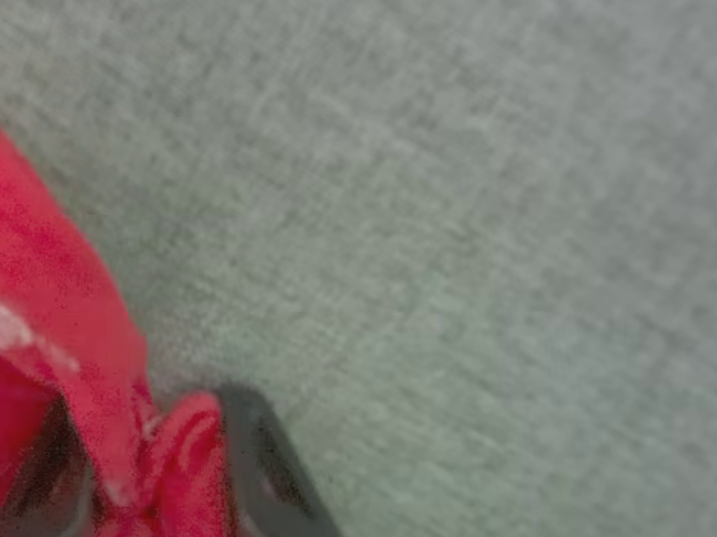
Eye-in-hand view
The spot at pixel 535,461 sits 9 centimeters from the camera.
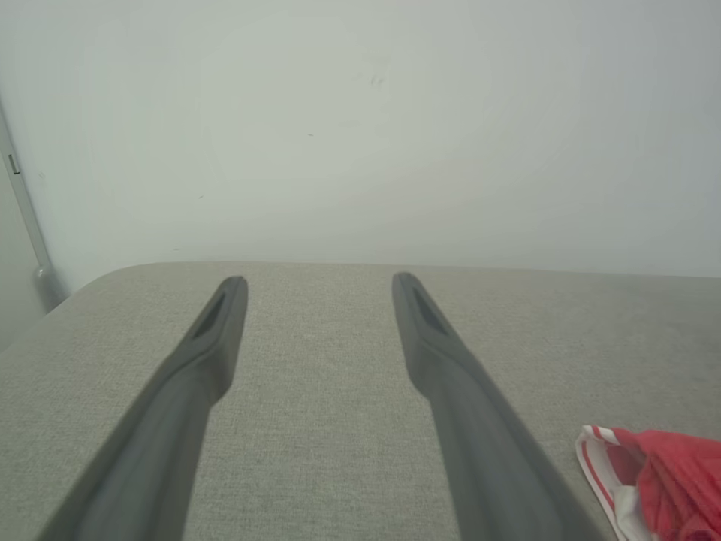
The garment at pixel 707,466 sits 20 centimeters from the camera.
